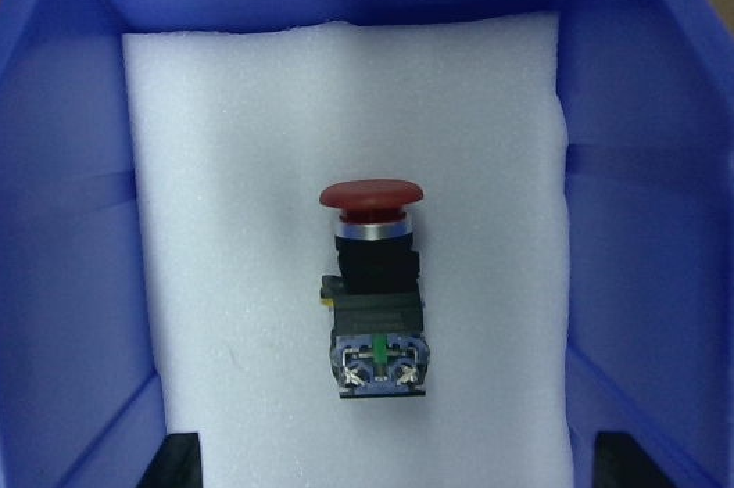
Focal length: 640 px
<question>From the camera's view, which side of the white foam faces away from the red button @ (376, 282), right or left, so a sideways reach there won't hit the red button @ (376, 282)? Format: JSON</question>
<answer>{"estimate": "left"}</answer>
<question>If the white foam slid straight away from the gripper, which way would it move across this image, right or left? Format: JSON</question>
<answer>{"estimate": "left"}</answer>
